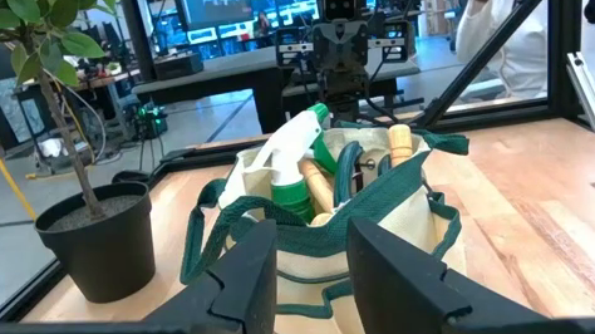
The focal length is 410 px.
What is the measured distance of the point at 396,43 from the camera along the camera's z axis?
0.560 m

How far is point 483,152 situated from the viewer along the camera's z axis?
25.17 inches

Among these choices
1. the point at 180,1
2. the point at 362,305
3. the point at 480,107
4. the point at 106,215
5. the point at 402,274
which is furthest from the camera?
the point at 180,1

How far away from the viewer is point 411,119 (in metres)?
0.803

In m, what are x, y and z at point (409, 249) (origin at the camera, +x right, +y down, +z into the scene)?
(0.023, 0.017, 0.085)

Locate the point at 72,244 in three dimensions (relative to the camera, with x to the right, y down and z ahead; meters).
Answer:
(-0.217, 0.075, 0.377)

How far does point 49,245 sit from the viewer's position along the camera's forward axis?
381mm

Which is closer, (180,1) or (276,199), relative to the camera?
(276,199)

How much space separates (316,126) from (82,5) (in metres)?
0.226

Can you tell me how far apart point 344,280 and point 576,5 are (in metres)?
0.703

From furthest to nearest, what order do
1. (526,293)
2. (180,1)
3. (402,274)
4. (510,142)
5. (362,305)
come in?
(180,1) → (510,142) → (526,293) → (362,305) → (402,274)

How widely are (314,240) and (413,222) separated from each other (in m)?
0.080

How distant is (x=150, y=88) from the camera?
3.880ft

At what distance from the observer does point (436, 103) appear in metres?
0.774

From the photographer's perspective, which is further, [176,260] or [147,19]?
[147,19]

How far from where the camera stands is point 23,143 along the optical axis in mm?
4885

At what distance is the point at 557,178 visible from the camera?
51.1cm

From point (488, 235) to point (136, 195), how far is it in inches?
14.98

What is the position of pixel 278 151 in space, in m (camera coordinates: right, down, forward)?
(-0.017, -0.014, 0.350)

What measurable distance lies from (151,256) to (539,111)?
27.16 inches

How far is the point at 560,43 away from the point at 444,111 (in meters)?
0.209

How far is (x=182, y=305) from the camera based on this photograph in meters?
0.062

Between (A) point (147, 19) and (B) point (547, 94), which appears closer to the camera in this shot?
(B) point (547, 94)
